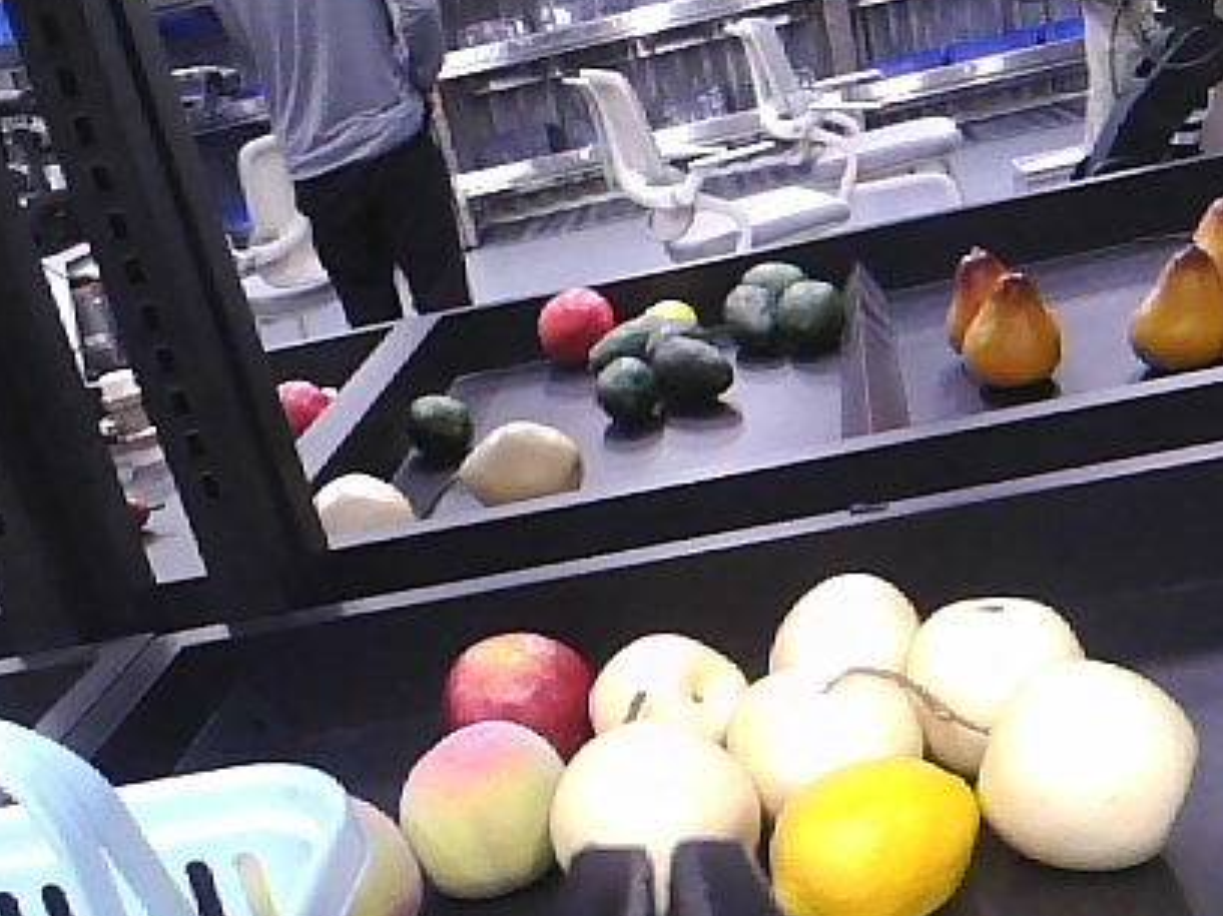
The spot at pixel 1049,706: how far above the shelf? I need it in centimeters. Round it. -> Approx. 7 cm.
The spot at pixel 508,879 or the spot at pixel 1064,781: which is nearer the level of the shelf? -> The spot at pixel 508,879.
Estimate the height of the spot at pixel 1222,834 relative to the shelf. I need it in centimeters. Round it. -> Approx. 0 cm.
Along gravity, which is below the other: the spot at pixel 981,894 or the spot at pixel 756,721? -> The spot at pixel 981,894.
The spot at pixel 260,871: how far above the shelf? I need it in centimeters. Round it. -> Approx. 13 cm.
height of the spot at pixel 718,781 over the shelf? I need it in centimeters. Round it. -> Approx. 6 cm.
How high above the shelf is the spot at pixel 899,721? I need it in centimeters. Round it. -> Approx. 5 cm.
